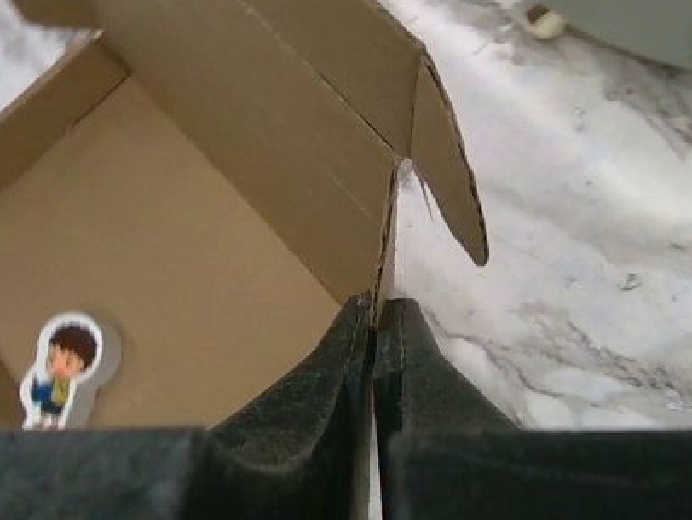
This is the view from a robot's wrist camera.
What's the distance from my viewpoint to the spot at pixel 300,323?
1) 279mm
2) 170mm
1)
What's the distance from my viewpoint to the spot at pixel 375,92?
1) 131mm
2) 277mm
1)
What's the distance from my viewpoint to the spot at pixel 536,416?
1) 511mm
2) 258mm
2)
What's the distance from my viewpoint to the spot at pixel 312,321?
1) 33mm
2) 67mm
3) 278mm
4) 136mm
3)
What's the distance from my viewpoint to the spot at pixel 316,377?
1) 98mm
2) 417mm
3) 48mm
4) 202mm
1)
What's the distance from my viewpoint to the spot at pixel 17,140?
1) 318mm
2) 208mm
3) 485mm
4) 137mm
1)
